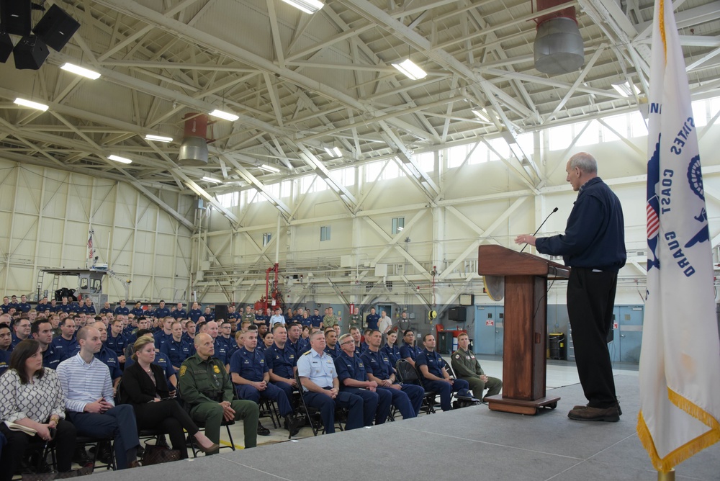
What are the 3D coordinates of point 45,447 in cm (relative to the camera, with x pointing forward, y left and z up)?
(397, 240, -158)

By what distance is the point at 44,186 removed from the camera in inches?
939

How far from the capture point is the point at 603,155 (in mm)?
16062

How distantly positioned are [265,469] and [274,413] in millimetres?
5946

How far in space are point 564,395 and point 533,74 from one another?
13.1 meters

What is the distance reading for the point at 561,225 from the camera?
53.5ft

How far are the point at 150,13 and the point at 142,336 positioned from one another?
7672mm

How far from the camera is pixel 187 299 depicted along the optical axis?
91.7 ft

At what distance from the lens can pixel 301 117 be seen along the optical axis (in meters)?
17.4

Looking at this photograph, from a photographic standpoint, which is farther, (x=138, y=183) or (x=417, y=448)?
(x=138, y=183)

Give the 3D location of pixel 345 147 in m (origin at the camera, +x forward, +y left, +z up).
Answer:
(20.98, 0.57, 3.76)

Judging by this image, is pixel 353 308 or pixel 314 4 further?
pixel 353 308

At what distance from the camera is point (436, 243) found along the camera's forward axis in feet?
62.3

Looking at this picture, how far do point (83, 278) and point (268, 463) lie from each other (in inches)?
790

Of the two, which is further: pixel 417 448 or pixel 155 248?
pixel 155 248

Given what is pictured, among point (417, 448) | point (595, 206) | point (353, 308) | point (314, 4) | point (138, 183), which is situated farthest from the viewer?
point (138, 183)

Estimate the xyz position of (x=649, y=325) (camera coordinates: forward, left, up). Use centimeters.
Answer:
(171, -95, -28)

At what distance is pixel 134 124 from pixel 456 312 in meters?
12.7

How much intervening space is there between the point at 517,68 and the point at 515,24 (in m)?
2.08

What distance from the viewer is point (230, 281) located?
1037 inches

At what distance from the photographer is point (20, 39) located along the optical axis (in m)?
9.62

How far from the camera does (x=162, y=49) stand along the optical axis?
1622 centimetres

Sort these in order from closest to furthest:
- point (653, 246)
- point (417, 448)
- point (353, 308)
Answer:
point (653, 246) < point (417, 448) < point (353, 308)
